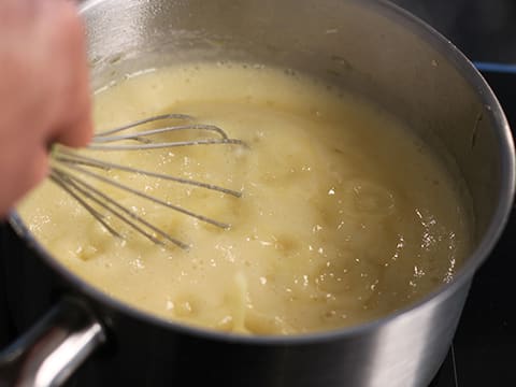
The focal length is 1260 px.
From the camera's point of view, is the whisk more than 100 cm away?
No.
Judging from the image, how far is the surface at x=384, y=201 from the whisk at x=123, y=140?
Around 12.4 cm.
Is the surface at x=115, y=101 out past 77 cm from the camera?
No.
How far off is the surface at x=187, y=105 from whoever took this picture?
Around 61.8 cm.
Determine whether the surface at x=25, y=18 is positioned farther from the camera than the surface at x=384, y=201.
No.
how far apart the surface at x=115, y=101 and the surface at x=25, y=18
Around 22.3 cm.
